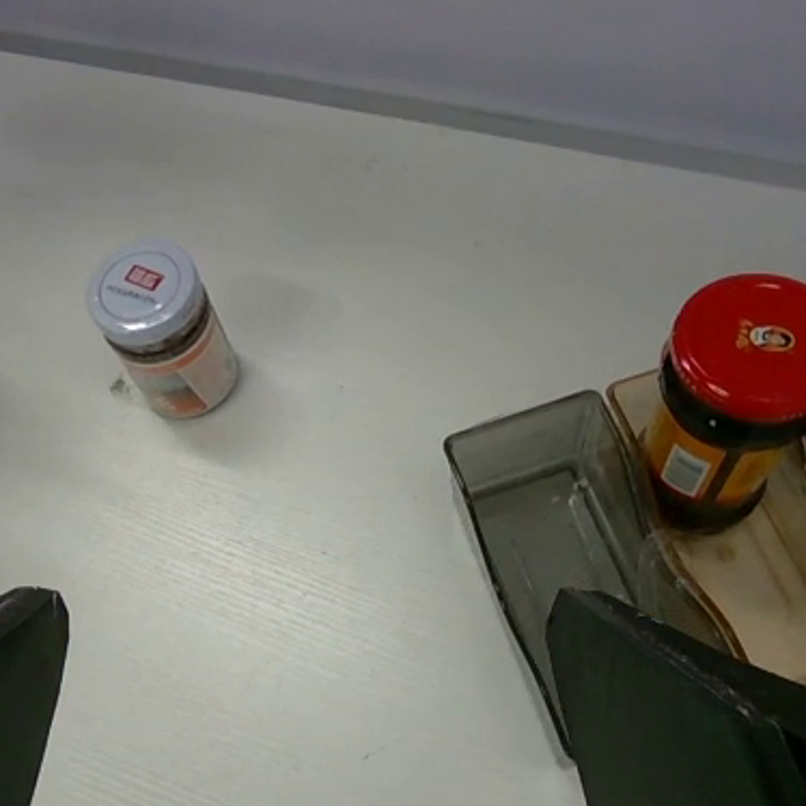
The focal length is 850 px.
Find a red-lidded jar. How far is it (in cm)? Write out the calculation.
Location: (757, 360)
Edges: (667, 350), (790, 440)
Apparent size = √((790 − 667)² + (440 − 350)²) = 152 px
Actual size ≈ 5.8 cm
Depth = focal length × actual size ÷ apparent size = 850 × 5.8 ÷ 152 = 32.4 cm
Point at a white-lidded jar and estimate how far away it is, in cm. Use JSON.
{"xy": [149, 302], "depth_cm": 44.0}
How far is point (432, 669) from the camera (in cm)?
43.0
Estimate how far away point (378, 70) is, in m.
0.609
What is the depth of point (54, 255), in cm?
59.2
